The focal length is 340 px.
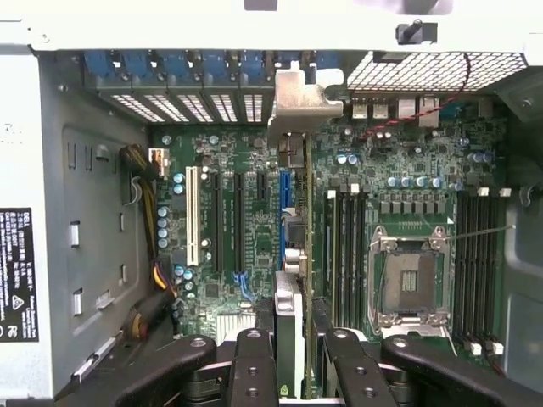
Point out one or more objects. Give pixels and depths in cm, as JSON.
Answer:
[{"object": "green motherboard", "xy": [254, 213], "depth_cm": 30.2}, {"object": "gpu", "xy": [291, 305], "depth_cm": 13.7}, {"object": "processor socket", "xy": [409, 284], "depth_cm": 31.0}]

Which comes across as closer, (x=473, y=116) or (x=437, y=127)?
(x=437, y=127)

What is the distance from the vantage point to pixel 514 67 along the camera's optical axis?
212 mm

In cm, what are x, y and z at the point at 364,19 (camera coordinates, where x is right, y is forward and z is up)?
(4.2, 15.0, 8.5)

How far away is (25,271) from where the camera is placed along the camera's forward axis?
156mm

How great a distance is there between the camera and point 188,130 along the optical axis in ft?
0.977

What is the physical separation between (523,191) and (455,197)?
0.179 feet

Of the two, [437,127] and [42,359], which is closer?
[42,359]

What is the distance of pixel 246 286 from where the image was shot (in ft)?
0.995

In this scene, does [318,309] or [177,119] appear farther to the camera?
[177,119]

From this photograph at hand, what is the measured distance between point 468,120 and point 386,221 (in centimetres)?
11.9

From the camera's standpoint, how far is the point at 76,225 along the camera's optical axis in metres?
0.181

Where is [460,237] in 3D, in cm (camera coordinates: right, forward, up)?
(17.3, 30.3, -2.8)

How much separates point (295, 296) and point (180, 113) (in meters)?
0.176

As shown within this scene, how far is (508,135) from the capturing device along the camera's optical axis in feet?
1.003

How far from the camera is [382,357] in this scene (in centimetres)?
9.9

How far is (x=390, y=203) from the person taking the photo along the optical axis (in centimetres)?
30.3

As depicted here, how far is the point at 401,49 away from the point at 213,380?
0.155 m
